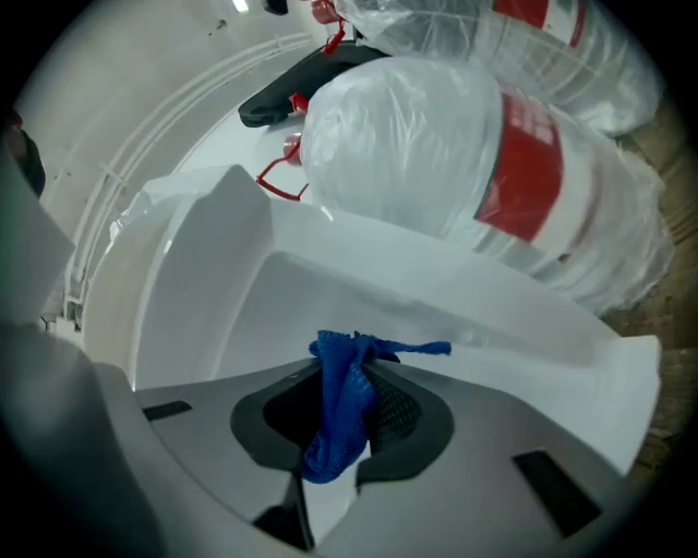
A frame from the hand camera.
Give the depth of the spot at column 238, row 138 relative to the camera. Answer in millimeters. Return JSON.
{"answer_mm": 795}
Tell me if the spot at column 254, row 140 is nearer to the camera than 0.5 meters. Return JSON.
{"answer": false}
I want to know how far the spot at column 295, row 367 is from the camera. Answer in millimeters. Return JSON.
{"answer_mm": 81}
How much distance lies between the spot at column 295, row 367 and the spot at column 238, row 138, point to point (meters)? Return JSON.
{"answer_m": 1.424}
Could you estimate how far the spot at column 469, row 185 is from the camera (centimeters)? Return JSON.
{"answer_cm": 9.1}
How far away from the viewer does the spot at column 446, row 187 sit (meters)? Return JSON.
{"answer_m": 0.099}
